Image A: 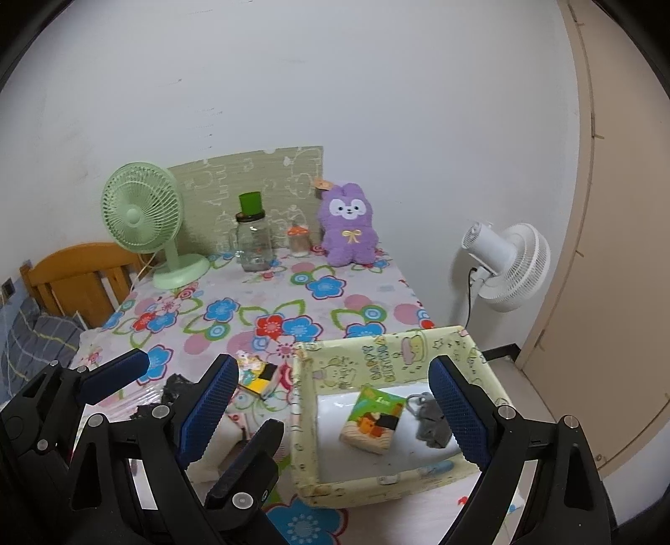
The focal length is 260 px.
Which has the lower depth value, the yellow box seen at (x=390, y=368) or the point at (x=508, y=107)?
yellow box seen at (x=390, y=368)
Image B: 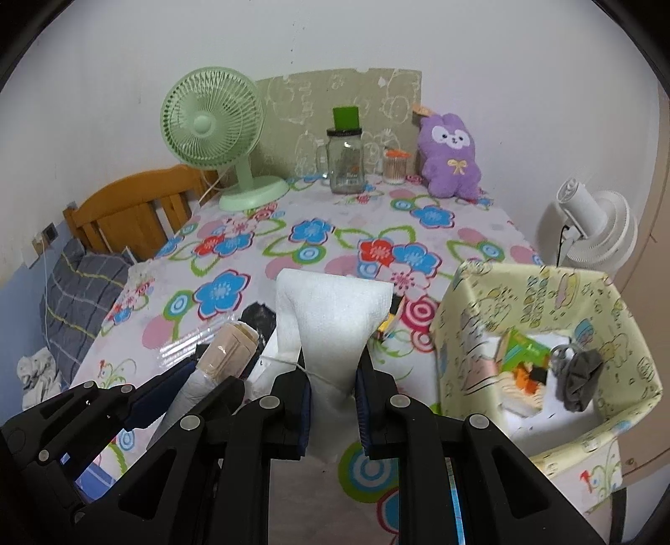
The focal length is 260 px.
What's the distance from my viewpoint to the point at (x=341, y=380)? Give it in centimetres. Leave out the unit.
10.4
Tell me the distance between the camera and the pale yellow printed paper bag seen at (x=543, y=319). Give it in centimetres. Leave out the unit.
19.4
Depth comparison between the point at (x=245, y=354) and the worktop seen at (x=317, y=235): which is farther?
worktop seen at (x=317, y=235)
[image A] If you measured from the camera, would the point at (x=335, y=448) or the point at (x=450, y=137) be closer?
point at (x=335, y=448)
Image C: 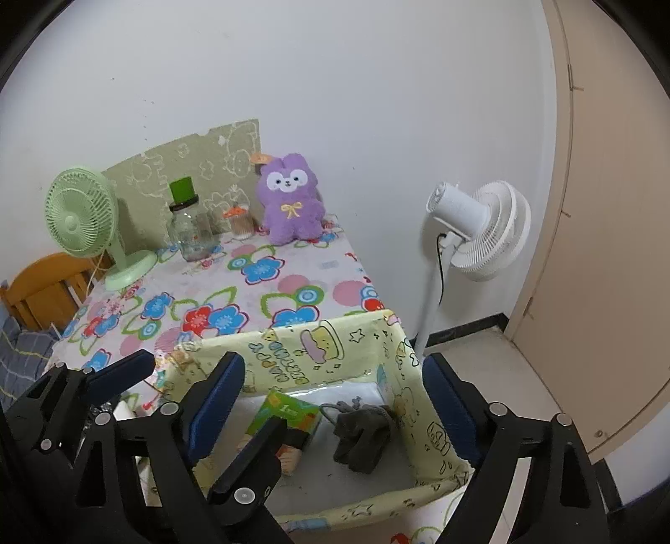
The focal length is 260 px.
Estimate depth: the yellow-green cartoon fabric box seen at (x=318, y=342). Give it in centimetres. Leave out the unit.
21.3
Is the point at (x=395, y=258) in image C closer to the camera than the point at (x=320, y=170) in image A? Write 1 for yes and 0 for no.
0
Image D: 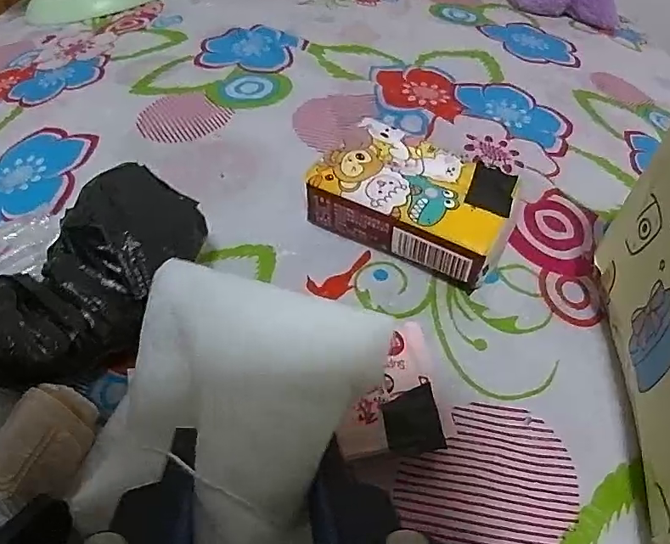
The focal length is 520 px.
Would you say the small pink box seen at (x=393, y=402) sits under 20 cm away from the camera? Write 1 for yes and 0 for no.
1
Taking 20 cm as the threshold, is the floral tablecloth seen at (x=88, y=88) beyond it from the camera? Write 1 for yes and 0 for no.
1
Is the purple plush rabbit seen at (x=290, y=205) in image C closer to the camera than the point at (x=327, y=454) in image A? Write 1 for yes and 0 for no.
0
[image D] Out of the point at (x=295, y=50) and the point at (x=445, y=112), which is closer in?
point at (x=445, y=112)
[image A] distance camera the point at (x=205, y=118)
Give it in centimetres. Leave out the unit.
51.5
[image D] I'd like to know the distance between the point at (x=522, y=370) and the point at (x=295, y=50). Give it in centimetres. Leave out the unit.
25.8
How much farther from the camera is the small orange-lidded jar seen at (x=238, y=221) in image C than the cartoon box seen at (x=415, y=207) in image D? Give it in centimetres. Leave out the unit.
37.7
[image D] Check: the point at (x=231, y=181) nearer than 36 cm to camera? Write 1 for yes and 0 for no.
1
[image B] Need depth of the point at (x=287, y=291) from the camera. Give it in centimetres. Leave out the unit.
13.5
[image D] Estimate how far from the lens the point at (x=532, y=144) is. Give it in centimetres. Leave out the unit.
26.1
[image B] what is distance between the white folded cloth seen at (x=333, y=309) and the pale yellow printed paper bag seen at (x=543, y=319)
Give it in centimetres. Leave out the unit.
22.7
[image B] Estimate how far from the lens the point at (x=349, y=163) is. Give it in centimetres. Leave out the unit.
47.4
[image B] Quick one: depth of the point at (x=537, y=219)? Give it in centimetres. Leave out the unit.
61.3
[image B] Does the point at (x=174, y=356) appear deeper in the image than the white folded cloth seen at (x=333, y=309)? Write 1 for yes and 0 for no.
1
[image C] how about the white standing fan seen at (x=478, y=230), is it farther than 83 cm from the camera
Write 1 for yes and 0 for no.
0
